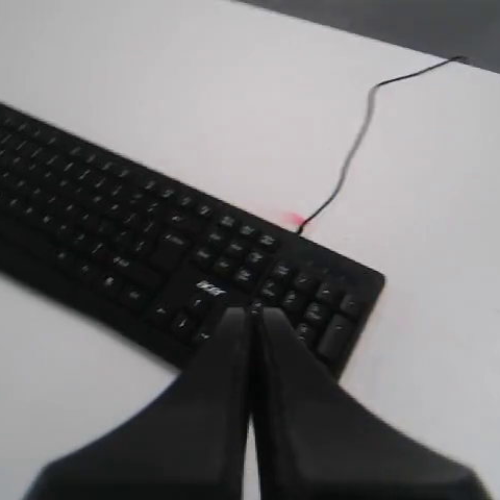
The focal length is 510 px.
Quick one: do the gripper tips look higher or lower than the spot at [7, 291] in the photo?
Lower

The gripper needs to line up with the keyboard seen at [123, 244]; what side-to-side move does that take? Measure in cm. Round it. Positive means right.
-10

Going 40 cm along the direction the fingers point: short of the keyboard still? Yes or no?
No

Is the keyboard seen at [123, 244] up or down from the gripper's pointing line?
down

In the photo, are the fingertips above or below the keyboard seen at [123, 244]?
Below

